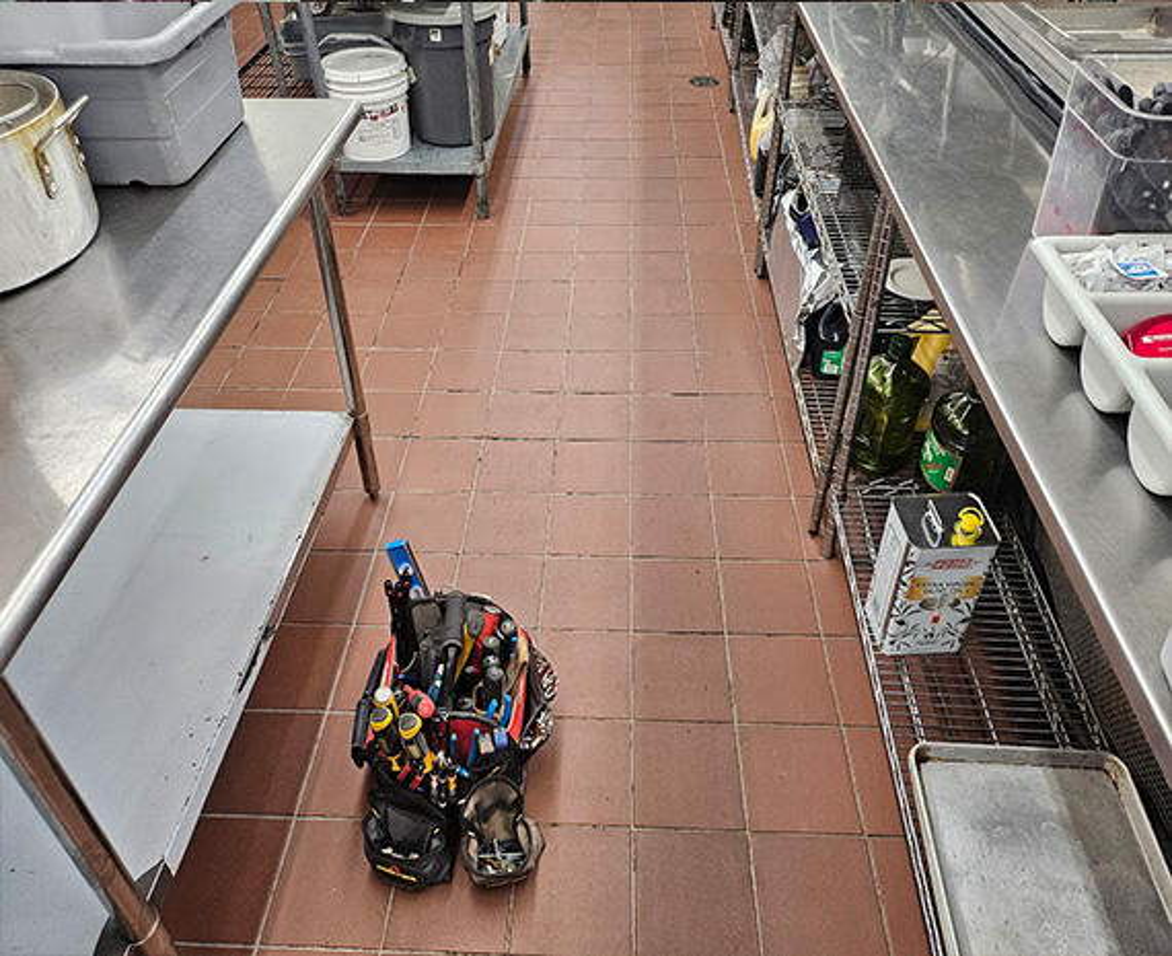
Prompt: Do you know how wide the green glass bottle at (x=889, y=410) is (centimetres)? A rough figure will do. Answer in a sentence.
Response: From the image, the width of the green glass bottle at (x=889, y=410) is estimated at 12 centimetres.

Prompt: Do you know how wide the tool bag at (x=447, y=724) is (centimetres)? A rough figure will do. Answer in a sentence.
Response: From the image, the width of the tool bag at (x=447, y=724) is estimated at 31 centimetres.

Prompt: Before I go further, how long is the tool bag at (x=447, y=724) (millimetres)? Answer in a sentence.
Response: The true length of the tool bag at (x=447, y=724), not its pixel size, is 496 millimetres.

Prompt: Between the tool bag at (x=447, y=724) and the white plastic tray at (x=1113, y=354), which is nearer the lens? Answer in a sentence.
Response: Comparing the white plastic tray at (x=1113, y=354) with the tool bag at (x=447, y=724), the nearer to the camera is the white plastic tray.

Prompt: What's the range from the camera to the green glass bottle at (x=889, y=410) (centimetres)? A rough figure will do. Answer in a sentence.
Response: The distance between the lens and the green glass bottle at (x=889, y=410) is 275 centimetres.

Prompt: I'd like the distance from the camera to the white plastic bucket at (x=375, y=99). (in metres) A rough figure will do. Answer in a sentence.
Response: The white plastic bucket at (x=375, y=99) sits 3.77 metres from the camera.

